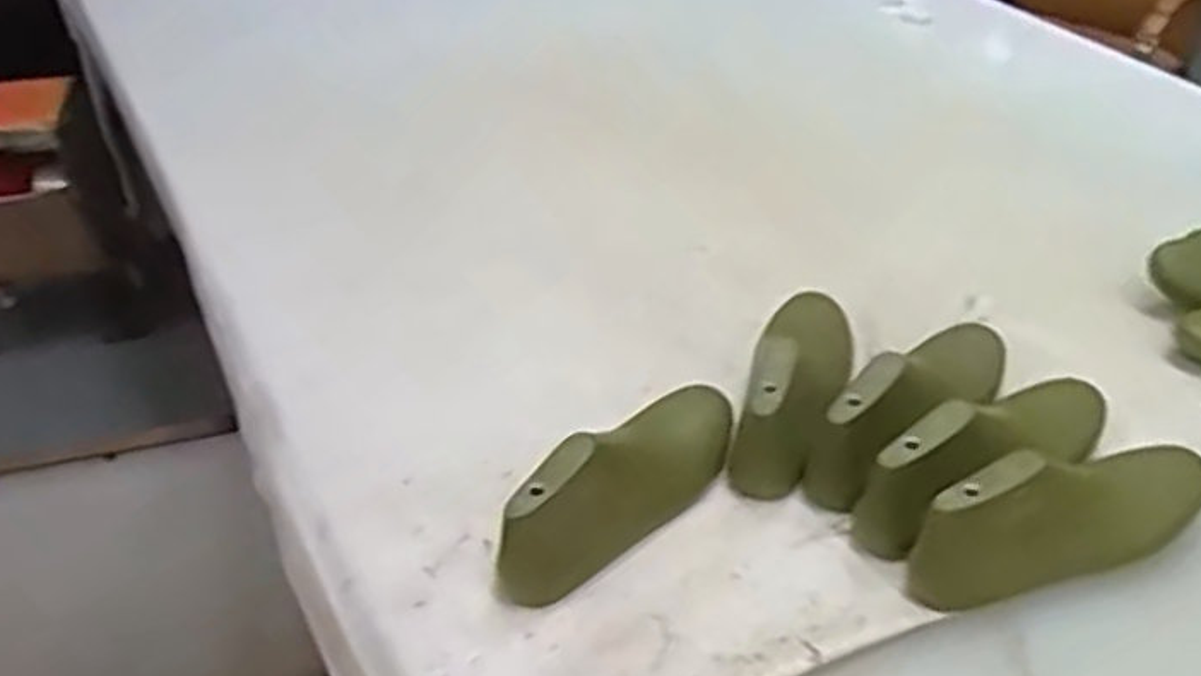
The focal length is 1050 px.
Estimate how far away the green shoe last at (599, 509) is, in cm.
82.3
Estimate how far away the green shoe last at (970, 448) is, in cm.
83.7
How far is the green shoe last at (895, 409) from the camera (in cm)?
88.9
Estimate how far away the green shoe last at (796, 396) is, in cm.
91.9
